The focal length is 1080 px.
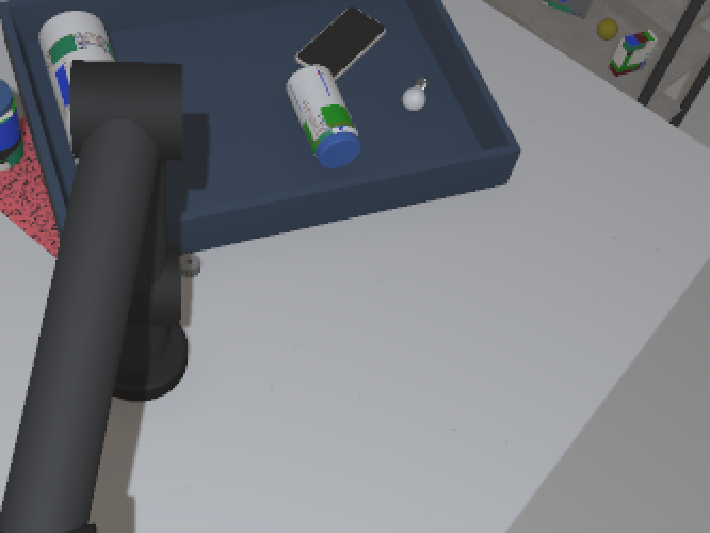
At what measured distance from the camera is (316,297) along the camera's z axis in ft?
4.460

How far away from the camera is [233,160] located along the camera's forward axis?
145.4cm

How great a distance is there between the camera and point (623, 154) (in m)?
1.566

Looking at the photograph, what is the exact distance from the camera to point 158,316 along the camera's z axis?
111.4 cm

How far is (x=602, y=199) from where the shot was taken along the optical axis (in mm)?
1515

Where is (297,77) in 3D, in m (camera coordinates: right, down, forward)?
(-0.078, -0.255, 1.474)

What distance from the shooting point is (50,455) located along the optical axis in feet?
2.645

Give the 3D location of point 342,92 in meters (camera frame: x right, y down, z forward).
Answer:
(-0.018, -0.247, 1.548)

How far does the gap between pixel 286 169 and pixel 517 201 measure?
0.318 metres

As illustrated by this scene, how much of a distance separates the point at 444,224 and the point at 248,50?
391 mm

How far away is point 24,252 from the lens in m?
1.334

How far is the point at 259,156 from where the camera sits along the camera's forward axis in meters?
1.464

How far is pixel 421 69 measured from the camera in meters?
1.595

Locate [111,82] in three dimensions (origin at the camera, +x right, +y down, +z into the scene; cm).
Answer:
(-20.5, -15.6, 92.3)
